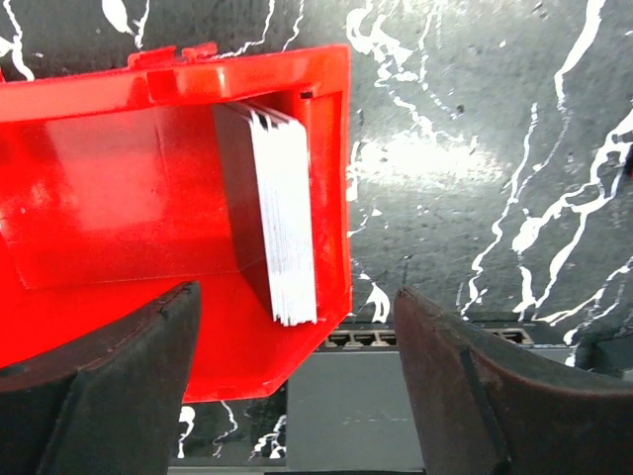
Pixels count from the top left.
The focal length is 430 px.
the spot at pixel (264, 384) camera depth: 156 millimetres
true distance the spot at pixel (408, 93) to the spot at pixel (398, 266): 91 millimetres
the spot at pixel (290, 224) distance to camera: 148 millimetres
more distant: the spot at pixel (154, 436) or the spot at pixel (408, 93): the spot at pixel (408, 93)
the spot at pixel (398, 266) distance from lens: 236 millimetres
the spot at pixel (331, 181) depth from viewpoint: 149 millimetres
